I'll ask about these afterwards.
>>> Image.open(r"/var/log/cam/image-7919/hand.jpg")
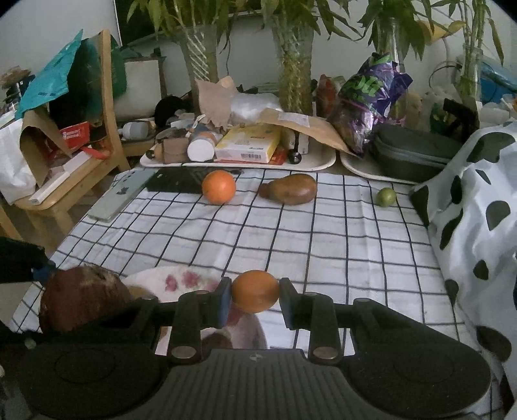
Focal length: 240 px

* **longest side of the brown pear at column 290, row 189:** 9.1 cm
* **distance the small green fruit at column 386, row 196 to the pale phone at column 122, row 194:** 46.4 cm
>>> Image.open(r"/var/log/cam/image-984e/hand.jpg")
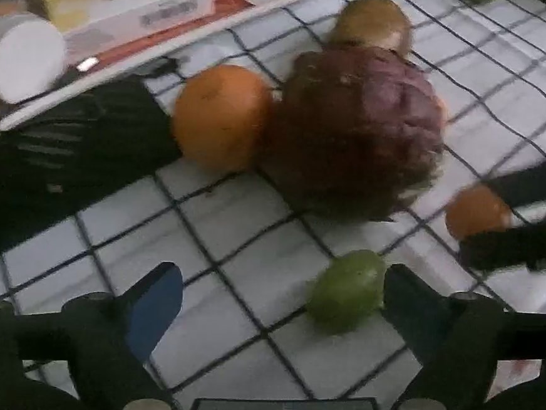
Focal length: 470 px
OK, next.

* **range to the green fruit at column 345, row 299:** 17.3 cm
